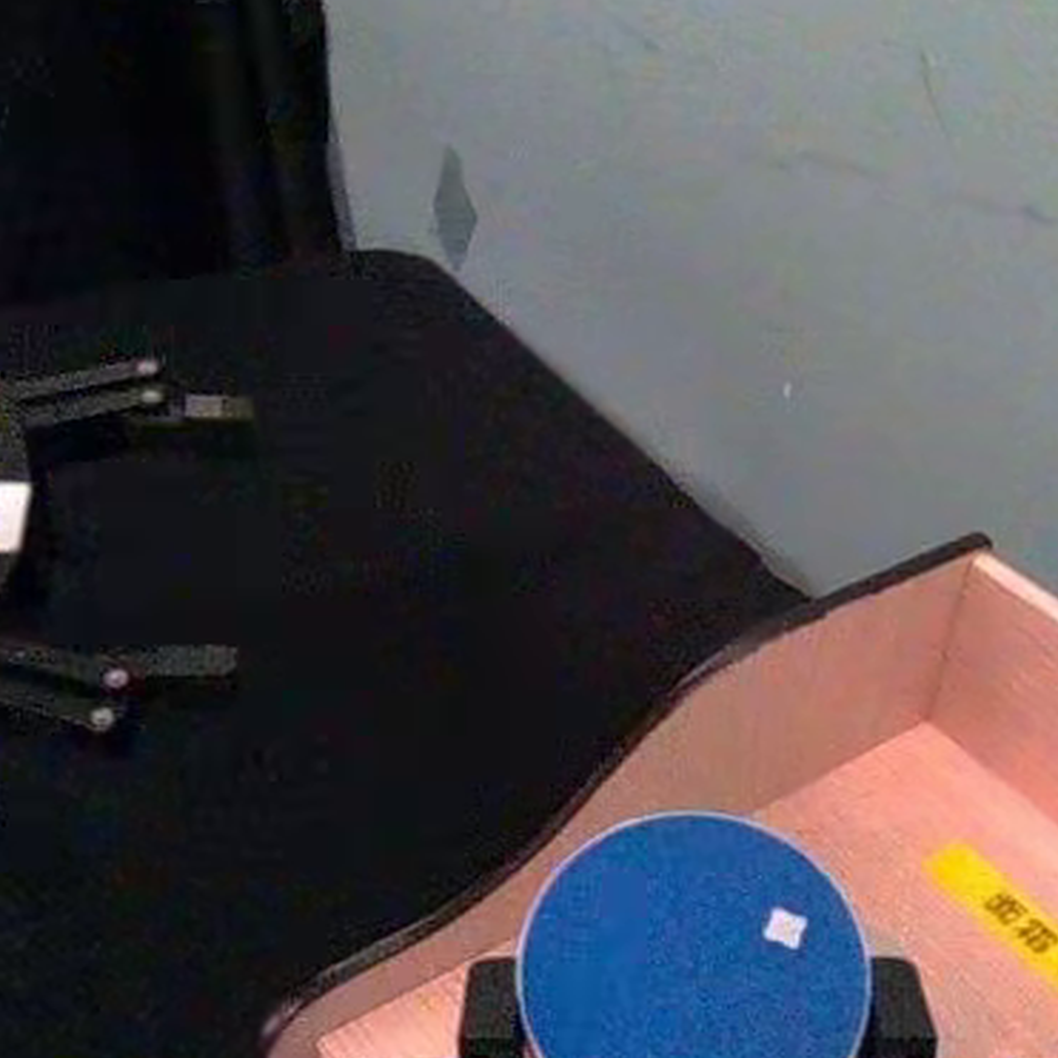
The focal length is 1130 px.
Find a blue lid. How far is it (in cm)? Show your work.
Location: (688, 976)
Opposite edges: (517, 979), (871, 979)
Size in the image = 871 - 517 = 354 px
True size ≈ 4.7 cm
Distance from the camera = focal length * true size / size in the image = 1130 * 4.7 / 354 = 15.0 cm
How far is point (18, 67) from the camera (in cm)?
71.3
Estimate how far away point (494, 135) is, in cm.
61.0
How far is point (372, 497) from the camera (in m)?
0.528
